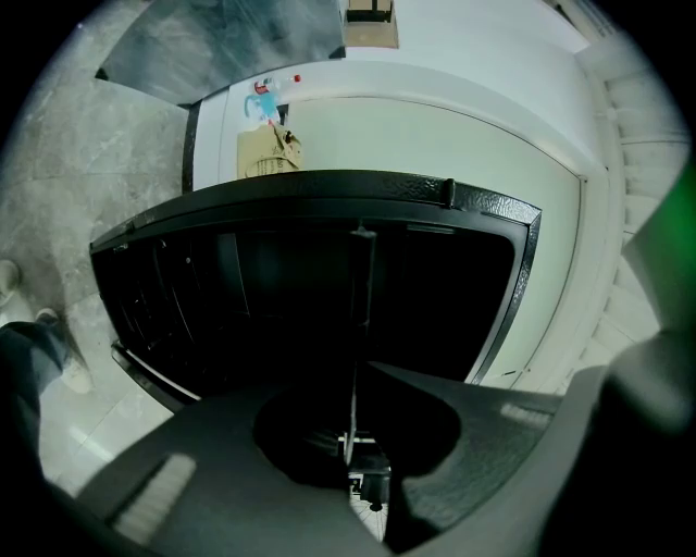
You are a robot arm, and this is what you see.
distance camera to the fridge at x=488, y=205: 10 centimetres
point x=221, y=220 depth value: 13 centimetres
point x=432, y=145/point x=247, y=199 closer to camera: point x=247, y=199
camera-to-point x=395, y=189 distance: 10 centimetres
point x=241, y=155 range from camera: 48 centimetres
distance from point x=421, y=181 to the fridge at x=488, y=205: 6 centimetres
